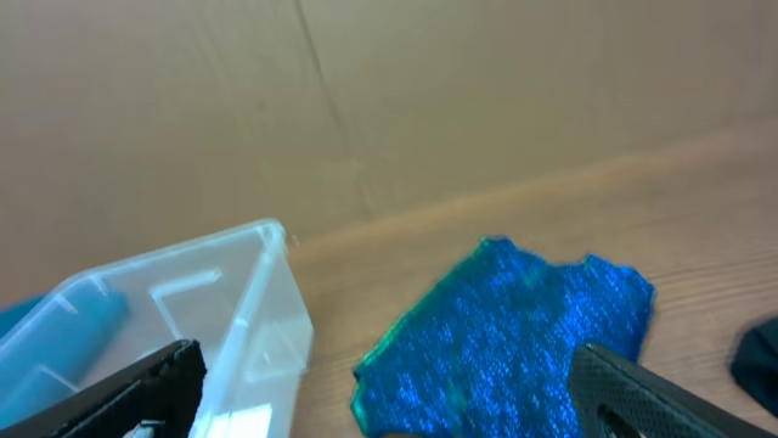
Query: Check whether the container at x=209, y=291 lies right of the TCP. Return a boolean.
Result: false
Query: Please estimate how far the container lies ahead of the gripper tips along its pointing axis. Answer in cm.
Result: approx. 30.1 cm
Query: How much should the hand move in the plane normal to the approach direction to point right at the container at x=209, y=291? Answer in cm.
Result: 20.3 cm to the left; 19.3 cm down
